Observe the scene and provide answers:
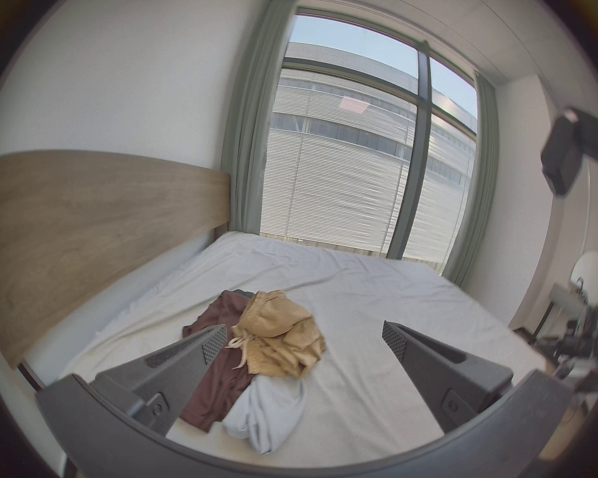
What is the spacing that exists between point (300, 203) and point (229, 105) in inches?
40.38

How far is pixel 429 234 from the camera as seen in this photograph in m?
1.492

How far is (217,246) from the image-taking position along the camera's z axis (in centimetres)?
102.5

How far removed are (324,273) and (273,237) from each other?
0.727 metres

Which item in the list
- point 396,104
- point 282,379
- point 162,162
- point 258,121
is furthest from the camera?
point 396,104

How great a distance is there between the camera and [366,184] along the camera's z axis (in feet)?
4.783

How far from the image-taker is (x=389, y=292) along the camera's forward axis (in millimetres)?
843

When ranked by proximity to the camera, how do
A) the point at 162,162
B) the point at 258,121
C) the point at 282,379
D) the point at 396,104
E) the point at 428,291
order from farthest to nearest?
the point at 396,104, the point at 258,121, the point at 428,291, the point at 162,162, the point at 282,379

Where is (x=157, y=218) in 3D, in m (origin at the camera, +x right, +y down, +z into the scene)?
(-0.569, -0.087, 0.554)

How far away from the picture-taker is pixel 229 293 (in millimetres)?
511

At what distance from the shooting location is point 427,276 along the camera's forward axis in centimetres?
118.6

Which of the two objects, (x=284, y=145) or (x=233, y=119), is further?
(x=284, y=145)

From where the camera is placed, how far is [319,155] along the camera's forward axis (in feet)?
4.545

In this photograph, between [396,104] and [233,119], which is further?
[396,104]

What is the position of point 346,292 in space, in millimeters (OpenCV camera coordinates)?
(236, 264, 797)

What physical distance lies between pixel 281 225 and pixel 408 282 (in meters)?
1.127

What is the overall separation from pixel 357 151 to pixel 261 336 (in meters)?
1.573

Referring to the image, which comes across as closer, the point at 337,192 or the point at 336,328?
the point at 336,328

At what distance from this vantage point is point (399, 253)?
149.7 centimetres

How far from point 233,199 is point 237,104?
0.788 metres

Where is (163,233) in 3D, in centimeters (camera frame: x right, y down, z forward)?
(-57.4, -2.8, 59.6)

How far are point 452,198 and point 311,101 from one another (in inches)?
68.54

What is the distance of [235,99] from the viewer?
1.061m
